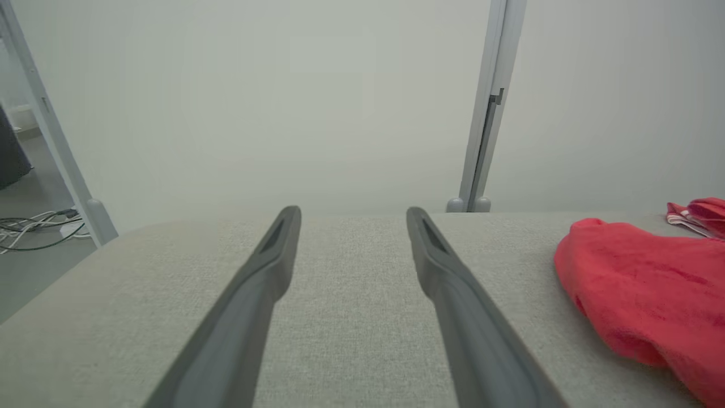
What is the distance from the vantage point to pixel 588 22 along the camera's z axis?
51.9cm

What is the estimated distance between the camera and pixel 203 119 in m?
0.61

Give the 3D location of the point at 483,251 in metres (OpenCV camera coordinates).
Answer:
(0.140, 0.062, 0.319)

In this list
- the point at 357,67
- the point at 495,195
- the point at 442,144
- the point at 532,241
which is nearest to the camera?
the point at 532,241

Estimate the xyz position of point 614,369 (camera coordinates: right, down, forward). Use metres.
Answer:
(0.183, 0.125, 0.191)

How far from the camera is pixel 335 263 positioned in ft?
0.99

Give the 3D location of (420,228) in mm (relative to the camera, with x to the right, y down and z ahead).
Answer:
(19, 10, 93)

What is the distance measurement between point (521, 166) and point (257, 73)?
636 millimetres

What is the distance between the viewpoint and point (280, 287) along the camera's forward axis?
0.265ft

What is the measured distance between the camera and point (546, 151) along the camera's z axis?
2.120 ft

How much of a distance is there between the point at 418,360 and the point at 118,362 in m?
0.23

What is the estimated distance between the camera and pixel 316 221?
1.304ft

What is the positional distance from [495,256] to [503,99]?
1.406ft

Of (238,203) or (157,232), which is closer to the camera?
(157,232)

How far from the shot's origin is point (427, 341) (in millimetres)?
216

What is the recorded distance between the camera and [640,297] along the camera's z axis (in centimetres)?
18.4

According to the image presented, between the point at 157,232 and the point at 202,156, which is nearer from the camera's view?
the point at 157,232

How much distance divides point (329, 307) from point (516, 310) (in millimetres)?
165

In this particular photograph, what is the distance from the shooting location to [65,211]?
1038 millimetres

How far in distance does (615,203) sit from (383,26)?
2.423ft

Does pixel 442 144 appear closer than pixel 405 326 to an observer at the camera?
No

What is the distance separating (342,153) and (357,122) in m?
0.08

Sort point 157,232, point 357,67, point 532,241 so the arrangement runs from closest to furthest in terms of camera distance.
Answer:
point 532,241
point 157,232
point 357,67
